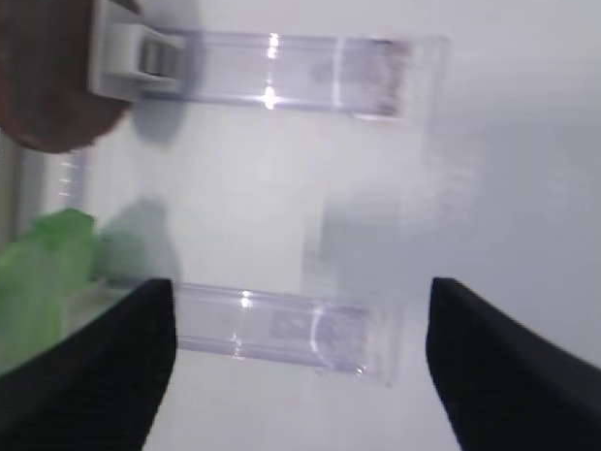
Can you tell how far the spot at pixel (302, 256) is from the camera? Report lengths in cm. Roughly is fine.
Roughly 23 cm.
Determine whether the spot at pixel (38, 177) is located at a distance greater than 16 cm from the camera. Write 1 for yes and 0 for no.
1
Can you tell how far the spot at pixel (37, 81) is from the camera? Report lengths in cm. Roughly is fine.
16 cm, roughly.
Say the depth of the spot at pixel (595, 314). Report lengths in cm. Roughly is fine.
It's roughly 21 cm from the lens.
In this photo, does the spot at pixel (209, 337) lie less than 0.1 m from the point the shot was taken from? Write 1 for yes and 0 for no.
0
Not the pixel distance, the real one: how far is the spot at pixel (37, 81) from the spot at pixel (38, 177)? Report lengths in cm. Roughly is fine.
I'd say 10 cm.
